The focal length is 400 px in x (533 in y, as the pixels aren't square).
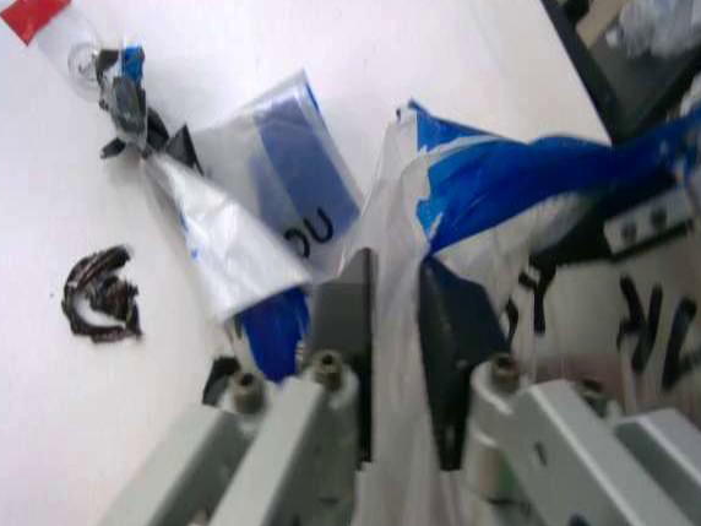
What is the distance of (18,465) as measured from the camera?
1.069 ft

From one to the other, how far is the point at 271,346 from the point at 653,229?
0.935 ft

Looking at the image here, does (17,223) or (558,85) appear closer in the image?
(17,223)

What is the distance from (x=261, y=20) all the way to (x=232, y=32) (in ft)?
0.110

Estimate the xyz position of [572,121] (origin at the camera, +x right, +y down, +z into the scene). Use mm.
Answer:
(336, -159, 594)

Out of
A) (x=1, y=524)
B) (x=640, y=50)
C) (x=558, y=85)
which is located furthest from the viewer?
(x=640, y=50)

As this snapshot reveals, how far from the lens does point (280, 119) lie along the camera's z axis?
36.0 centimetres

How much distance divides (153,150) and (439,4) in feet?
1.219

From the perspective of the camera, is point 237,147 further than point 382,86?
No

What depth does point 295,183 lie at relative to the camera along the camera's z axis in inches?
15.28

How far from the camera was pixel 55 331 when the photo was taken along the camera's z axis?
13.43 inches

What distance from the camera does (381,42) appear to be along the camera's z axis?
47.7 cm

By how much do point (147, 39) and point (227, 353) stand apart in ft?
0.772

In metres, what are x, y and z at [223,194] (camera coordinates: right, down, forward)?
(-0.106, -0.043, 0.340)

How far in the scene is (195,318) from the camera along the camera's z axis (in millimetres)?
382

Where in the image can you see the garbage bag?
(507, 177)

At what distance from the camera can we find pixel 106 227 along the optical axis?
36.0 centimetres

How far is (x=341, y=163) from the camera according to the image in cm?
38.0
